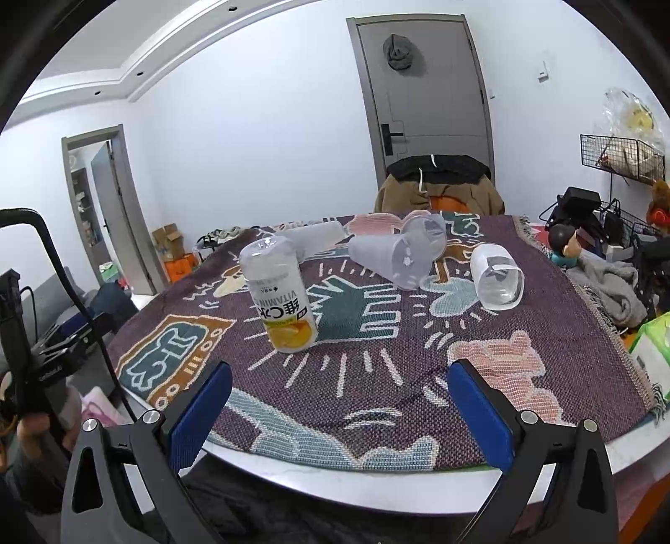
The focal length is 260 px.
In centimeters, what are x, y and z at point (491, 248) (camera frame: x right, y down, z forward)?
(21.7, -5.6, 32.0)

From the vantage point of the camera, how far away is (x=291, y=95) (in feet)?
4.952

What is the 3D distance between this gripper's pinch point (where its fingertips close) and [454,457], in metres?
0.131

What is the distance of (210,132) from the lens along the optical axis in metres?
1.737

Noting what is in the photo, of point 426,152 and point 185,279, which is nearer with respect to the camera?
point 185,279

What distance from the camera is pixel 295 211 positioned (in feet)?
6.564

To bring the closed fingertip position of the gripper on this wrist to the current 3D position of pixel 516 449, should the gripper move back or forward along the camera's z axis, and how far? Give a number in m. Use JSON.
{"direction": "back", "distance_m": 0.079}

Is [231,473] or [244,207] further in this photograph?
[244,207]

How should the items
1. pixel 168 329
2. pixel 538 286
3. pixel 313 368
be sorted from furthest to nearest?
pixel 168 329 > pixel 538 286 > pixel 313 368

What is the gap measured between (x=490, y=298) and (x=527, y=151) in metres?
1.243

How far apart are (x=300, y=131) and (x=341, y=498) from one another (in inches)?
79.88

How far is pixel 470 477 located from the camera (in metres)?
0.140

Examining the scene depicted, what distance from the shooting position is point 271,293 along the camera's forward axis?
0.261 meters

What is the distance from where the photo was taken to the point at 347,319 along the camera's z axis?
345 millimetres

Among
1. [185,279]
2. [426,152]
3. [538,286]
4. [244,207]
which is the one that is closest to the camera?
[538,286]

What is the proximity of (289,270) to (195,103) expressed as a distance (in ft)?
7.990

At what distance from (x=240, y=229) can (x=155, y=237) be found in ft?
3.977

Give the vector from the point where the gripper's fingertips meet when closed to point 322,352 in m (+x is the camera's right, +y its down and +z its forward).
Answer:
(-0.020, 0.039, 0.167)

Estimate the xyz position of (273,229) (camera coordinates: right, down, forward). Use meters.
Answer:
(-0.192, -0.170, 0.728)

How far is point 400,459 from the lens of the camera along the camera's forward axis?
0.164 meters

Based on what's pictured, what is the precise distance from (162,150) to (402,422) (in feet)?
9.514

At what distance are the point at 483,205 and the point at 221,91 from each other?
2145 mm

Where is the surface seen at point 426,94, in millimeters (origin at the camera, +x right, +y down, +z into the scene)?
(601, -1334, 1340)

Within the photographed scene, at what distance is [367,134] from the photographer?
159.0 centimetres

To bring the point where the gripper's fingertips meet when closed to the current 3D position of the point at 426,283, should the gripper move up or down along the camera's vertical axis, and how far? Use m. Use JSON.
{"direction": "up", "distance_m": 0.043}

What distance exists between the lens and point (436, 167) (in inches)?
41.34

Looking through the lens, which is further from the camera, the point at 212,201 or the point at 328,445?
the point at 212,201
